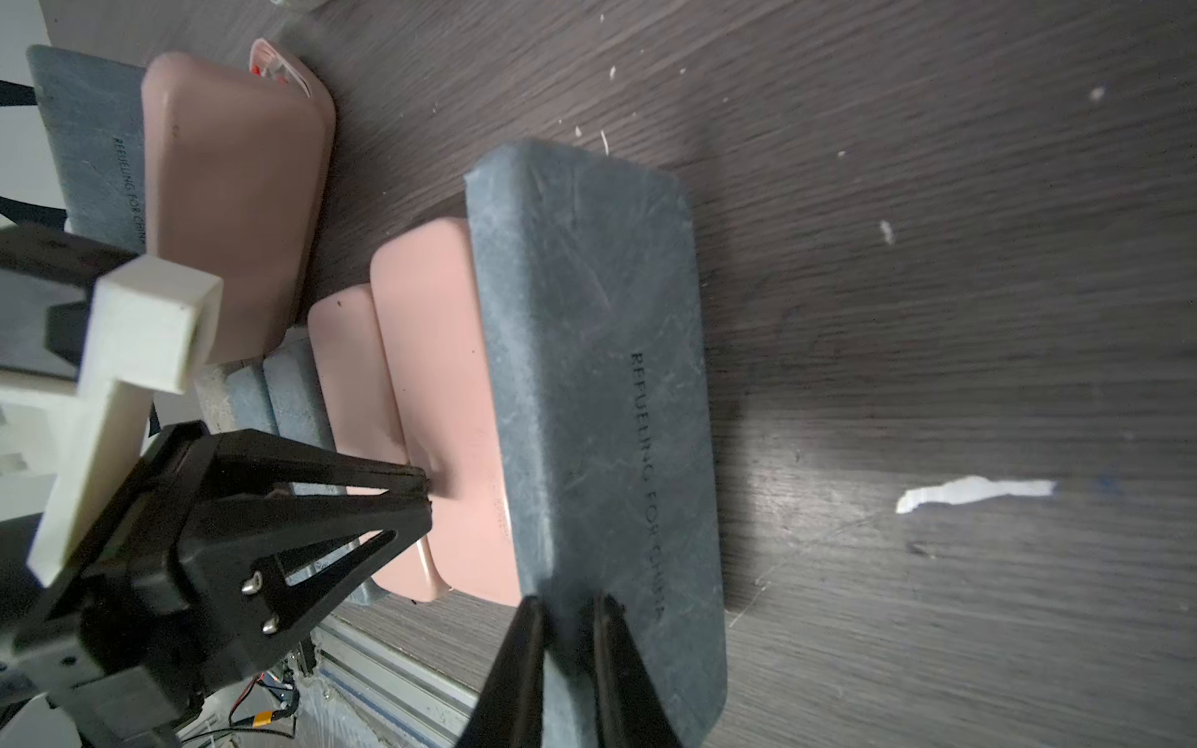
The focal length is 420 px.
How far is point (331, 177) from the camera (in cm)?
26.1
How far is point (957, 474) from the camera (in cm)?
11.7
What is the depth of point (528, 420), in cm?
8.9
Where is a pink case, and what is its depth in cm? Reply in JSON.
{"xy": [421, 268], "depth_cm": 18.0}
